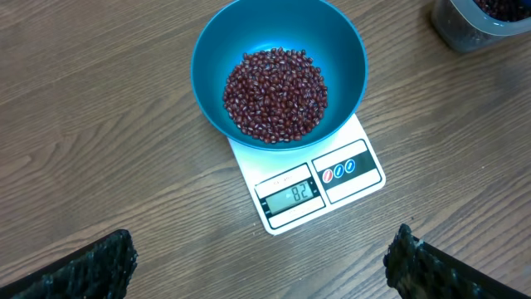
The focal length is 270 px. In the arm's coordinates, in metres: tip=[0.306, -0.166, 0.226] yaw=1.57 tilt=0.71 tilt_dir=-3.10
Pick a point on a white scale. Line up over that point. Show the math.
White scale: at (304, 181)
Spot straight below the gripper: (270, 228)
Gap right in the picture ≈ 0.040 m
Gap up in the picture ≈ 0.053 m
Picture right, in the arm's axes = (cos(yaw), sin(yaw)) = (cos(1.57), sin(1.57)) = (0.001, 1.000)
Picture up, in the arm's axes = (-sin(yaw), cos(yaw)) = (-1.000, 0.001)
Move = gap right × picture right + gap up × picture up = 0.040 × (0.001, 1.000) + 0.053 × (-1.000, 0.001) = (-0.053, 0.040) m
New position = tip + move = (0.306, -0.166) + (-0.053, 0.040) = (0.253, -0.126) m
Distance to move = √((-0.053)² + 0.040²) = 0.066 m
Lined up to begin with (within 0.02 m)? 0.066 ≥ 0.02, so no
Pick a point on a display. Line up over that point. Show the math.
Display: at (295, 194)
Spot straight below the gripper: (270, 228)
Gap right in the picture ≈ 0.029 m
Gap up in the picture ≈ 0.038 m
Picture right, in the arm's axes = (cos(yaw), sin(yaw)) = (cos(1.57), sin(1.57)) = (0.001, 1.000)
Picture up, in the arm's axes = (-sin(yaw), cos(yaw)) = (-1.000, 0.001)
Move = gap right × picture right + gap up × picture up = 0.029 × (0.001, 1.000) + 0.038 × (-1.000, 0.001) = (-0.038, 0.029) m
New position = tip + move = (0.306, -0.166) + (-0.038, 0.029) = (0.268, -0.137) m
Distance to move = √((-0.038)² + 0.029²) = 0.048 m
Lined up to begin with (within 0.02 m)? 0.048 ≥ 0.02, so no
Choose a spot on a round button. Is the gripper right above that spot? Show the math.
Round button: at (349, 164)
Spot straight below the gripper: (270, 228)
Gap right in the picture ≈ 0.093 m
Gap up in the picture ≈ 0.073 m
Picture right, in the arm's axes = (cos(yaw), sin(yaw)) = (cos(1.57), sin(1.57)) = (0.001, 1.000)
Picture up, in the arm's axes = (-sin(yaw), cos(yaw)) = (-1.000, 0.001)
Move = gap right × picture right + gap up × picture up = 0.093 × (0.001, 1.000) + 0.073 × (-1.000, 0.001) = (-0.073, 0.093) m
New position = tip + move = (0.306, -0.166) + (-0.073, 0.093) = (0.233, -0.073) m
Distance to move = √((-0.073)² + 0.093²) = 0.118 m
Lined up (within 0.02 m)? 0.118 ≥ 0.02, so no
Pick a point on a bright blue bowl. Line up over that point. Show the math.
Bright blue bowl: at (257, 25)
Spot straight below the gripper: (270, 228)
Gap right in the picture ≈ -0.015 m
Gap up in the picture ≈ 0.221 m
Picture right, in the arm's axes = (cos(yaw), sin(yaw)) = (cos(1.57), sin(1.57)) = (0.001, 1.000)
Picture up, in the arm's axes = (-sin(yaw), cos(yaw)) = (-1.000, 0.001)
Move = gap right × picture right + gap up × picture up = -0.015 × (0.001, 1.000) + 0.221 × (-1.000, 0.001) = (-0.221, -0.015) m
New position = tip + move = (0.306, -0.166) + (-0.221, -0.015) = (0.085, -0.181) m
Distance to move = √((-0.221)² + (-0.015)²) = 0.222 m
Lined up to begin with (within 0.02 m)? 0.222 ≥ 0.02, so no
